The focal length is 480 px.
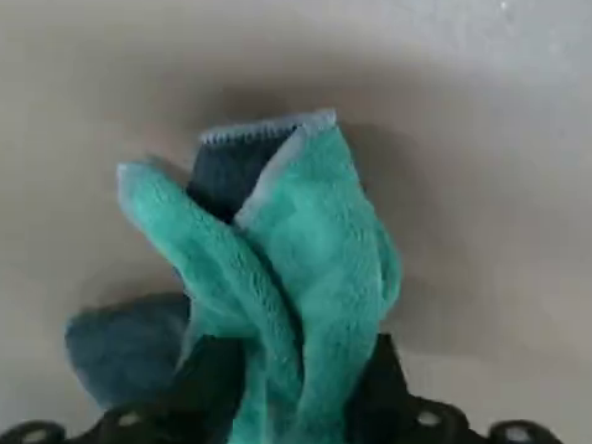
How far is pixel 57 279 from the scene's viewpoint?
0.206 meters

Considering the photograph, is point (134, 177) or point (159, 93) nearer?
point (134, 177)

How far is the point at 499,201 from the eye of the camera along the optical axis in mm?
165

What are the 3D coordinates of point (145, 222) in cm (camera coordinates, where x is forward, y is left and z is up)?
(14.9, 4.5, 0.0)

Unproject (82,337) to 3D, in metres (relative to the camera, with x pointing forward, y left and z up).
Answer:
(0.201, 0.086, -0.047)

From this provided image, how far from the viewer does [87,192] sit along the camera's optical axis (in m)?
0.189

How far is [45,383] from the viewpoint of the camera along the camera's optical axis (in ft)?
0.746

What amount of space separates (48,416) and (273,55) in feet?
0.648

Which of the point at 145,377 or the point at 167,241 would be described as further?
the point at 145,377

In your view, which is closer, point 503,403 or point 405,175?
point 405,175

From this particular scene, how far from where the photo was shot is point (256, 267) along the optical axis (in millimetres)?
138

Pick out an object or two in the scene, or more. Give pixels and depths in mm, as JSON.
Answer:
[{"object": "green cloth", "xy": [278, 275], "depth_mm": 138}]

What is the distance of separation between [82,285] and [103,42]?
99mm

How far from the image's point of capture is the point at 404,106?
159mm

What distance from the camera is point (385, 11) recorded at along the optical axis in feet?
0.491

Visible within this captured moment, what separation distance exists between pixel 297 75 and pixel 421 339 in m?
0.112

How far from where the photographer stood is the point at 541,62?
0.147 metres

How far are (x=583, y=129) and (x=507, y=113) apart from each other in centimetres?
2.6
